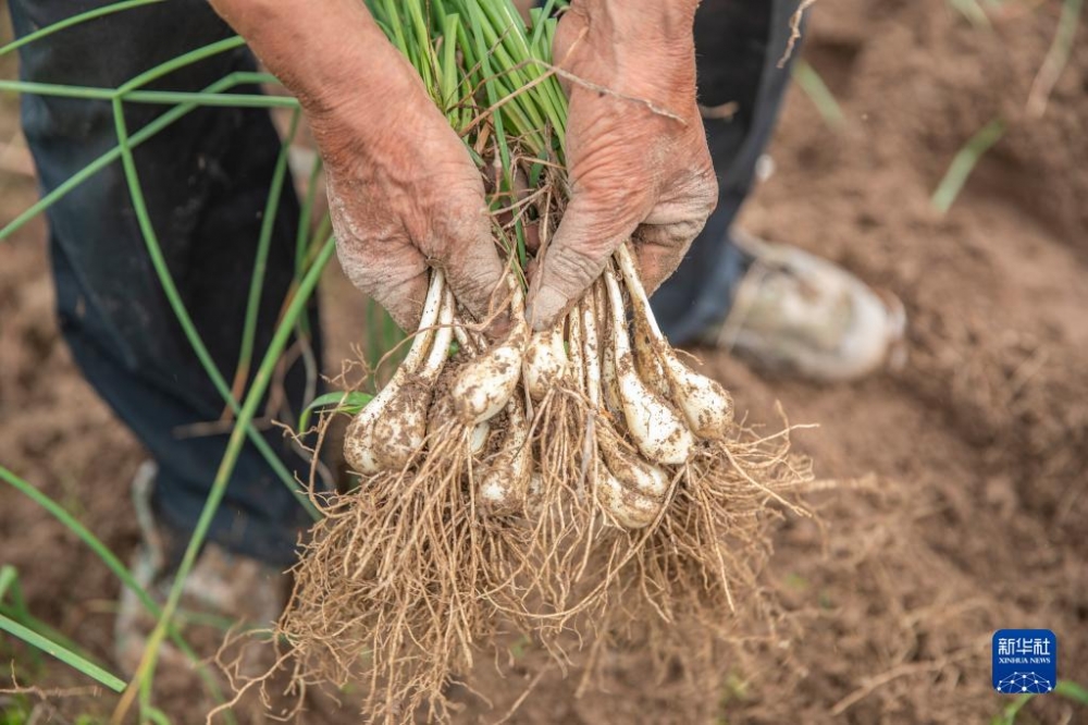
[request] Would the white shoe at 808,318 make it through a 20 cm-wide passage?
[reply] Yep
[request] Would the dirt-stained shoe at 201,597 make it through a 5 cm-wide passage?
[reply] Nope
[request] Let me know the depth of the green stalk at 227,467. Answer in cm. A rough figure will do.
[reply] Looks like 78 cm.
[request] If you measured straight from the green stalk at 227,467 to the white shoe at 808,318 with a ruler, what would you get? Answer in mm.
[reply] Straight line: 494 mm.
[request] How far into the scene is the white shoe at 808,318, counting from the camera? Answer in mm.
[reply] Approximately 1107 mm.
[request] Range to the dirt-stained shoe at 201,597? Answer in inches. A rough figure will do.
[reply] I'd estimate 38 in.
